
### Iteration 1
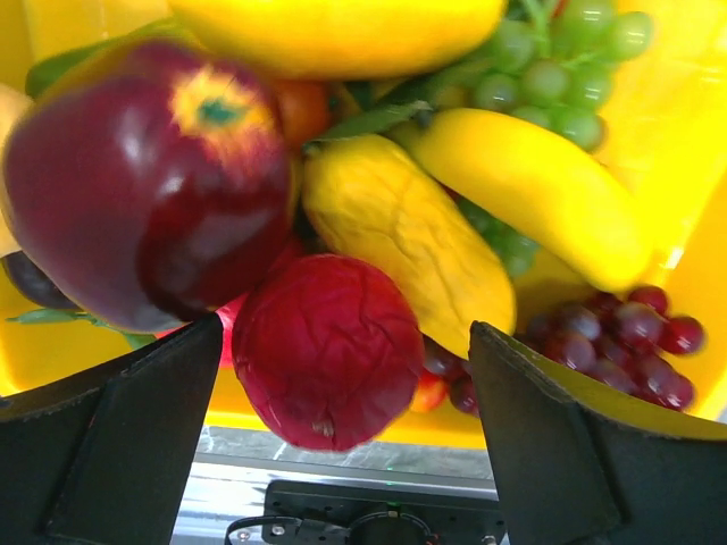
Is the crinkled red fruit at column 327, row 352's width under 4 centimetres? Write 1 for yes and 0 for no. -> 0

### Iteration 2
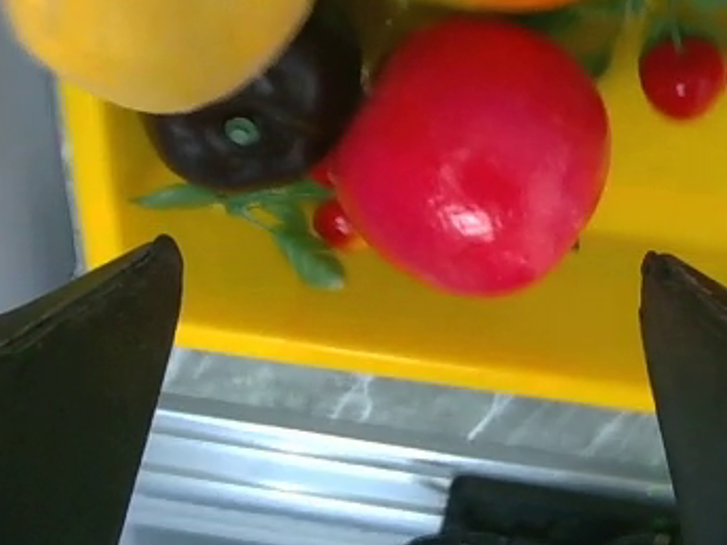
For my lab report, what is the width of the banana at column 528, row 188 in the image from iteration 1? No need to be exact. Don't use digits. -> four centimetres
